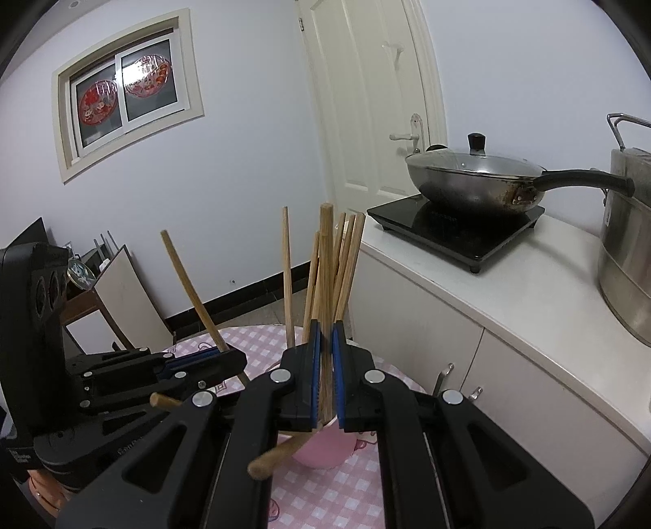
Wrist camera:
In this picture, how far from the camera is the spot at pixel (392, 300)? -> 464 mm.
How far are the spot at pixel (475, 182) and the spot at pixel (255, 118) from each other? -> 1393 mm.
Report the point-to-point distance between the spot at pixel (392, 300) and the spot at pixel (403, 355). -> 129 mm.
Camera-wise, the spot at pixel (240, 363) or the spot at pixel (463, 72), which is closer? -> The spot at pixel (240, 363).
Measured from the camera, is the spot at pixel (403, 355) farther than the spot at pixel (475, 182)? Write 1 for yes and 0 for no. -> 1
So how far away from us is the spot at pixel (160, 256) in this picture? -> 1359 mm.
What distance separates the spot at pixel (240, 363) from the spot at pixel (160, 256)? -> 1566 mm.
